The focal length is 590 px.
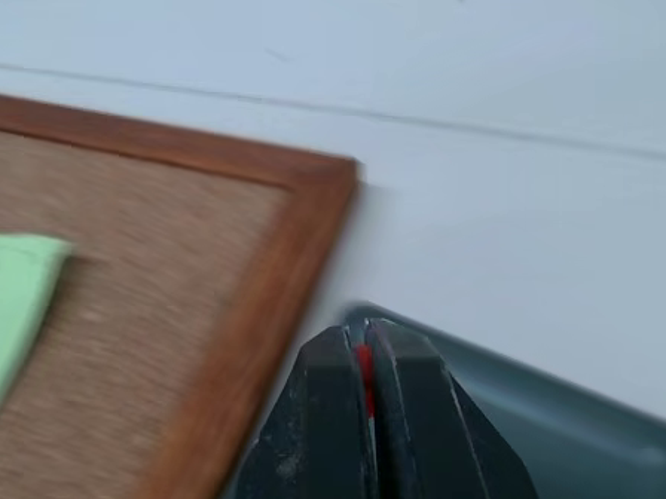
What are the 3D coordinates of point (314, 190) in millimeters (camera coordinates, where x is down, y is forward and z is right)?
(-18, 188, -6)

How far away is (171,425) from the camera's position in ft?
0.451

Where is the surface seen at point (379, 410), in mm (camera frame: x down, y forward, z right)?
(21, 76, 6)

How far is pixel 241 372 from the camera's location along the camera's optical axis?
14.6 cm

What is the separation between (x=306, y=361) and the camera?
3.15 inches

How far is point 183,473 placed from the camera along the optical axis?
0.130m

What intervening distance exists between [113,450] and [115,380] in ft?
0.063

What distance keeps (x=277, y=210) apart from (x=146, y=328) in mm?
55

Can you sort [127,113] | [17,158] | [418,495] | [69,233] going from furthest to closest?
1. [127,113]
2. [17,158]
3. [69,233]
4. [418,495]

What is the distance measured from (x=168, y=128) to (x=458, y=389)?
0.167 meters

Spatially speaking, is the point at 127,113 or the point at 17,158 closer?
the point at 17,158

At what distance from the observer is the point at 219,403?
0.141 metres

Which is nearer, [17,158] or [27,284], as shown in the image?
[27,284]

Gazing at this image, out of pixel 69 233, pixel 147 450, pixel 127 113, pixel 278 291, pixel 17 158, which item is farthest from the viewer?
pixel 127 113

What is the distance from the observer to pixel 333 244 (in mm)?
185

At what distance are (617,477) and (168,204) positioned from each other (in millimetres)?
148

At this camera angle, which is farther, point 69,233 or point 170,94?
point 170,94

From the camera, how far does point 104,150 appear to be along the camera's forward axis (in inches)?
8.12

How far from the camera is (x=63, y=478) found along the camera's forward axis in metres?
0.132

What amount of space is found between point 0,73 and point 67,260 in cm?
14.4

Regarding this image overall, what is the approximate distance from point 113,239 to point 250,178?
4.8 centimetres

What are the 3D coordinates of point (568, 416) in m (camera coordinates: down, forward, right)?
(0.042, 0.146, 0.058)

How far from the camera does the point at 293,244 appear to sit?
174 millimetres
